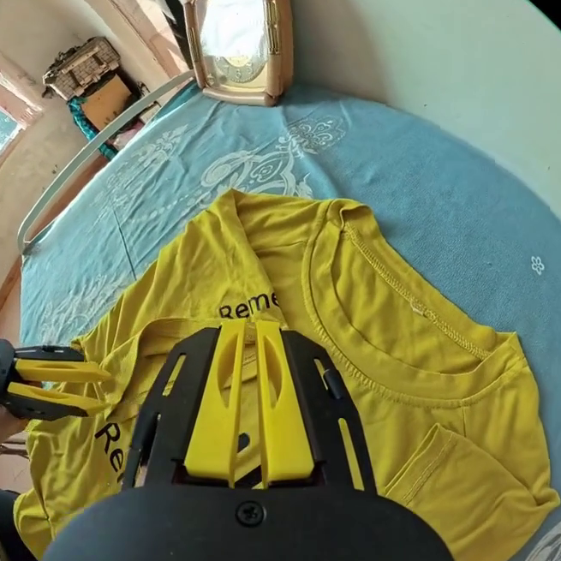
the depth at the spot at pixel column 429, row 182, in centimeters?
about 31.9 centimeters

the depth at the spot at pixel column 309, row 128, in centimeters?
about 44.5 centimeters

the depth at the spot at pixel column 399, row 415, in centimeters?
about 20.2 centimeters

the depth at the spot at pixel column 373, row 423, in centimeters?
about 20.6 centimeters

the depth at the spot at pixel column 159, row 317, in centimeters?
about 31.7 centimeters

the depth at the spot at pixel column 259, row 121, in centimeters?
about 51.3 centimeters

